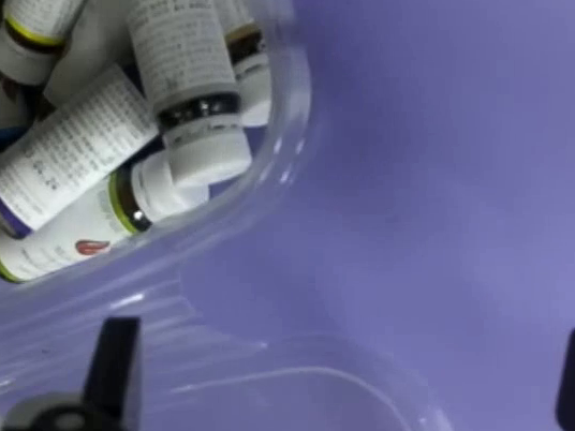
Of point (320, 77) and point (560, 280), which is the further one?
point (320, 77)

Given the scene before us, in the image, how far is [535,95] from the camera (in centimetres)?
21.1

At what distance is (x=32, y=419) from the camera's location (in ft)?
0.364

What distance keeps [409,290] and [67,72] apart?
0.123 meters

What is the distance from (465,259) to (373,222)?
2.7 centimetres

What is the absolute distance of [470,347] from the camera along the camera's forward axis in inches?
8.53

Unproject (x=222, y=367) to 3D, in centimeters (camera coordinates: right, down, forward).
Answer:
(-2.1, 4.8, 24.8)

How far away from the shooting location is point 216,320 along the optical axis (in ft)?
0.816

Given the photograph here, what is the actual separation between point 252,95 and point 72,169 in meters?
0.057

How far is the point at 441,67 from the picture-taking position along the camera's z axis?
221mm

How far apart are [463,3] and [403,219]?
5.9 cm

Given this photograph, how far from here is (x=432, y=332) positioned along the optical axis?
221 millimetres

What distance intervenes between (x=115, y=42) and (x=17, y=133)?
51mm

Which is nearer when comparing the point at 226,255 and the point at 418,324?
the point at 418,324

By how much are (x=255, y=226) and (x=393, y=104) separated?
54mm

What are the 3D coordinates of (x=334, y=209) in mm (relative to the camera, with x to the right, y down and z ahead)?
(13, -2, 233)

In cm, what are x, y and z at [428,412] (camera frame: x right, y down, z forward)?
(3.9, 5.5, 22.1)

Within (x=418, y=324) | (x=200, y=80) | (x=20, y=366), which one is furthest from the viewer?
(x=20, y=366)

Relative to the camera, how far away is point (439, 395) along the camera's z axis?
0.220 m

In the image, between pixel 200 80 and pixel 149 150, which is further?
pixel 149 150

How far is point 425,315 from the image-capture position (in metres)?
0.222

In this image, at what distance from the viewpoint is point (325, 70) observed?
0.768ft

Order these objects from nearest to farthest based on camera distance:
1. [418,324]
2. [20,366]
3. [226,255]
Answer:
[418,324]
[226,255]
[20,366]
